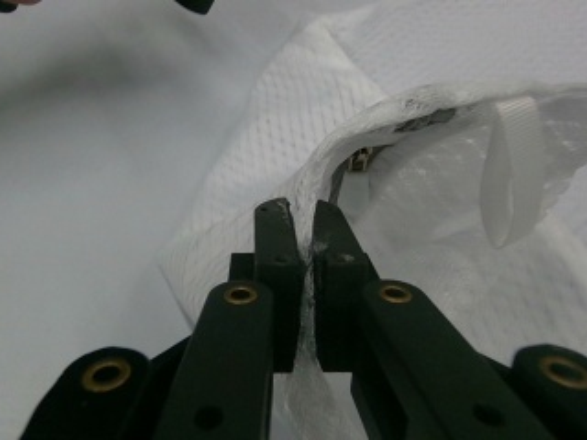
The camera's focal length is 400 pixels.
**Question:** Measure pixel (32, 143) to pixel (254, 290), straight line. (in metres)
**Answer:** 0.26 m

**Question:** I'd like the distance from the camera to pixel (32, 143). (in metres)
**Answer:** 0.26 m

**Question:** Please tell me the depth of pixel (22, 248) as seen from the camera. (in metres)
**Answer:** 0.22 m

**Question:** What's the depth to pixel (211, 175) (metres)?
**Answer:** 0.22 m

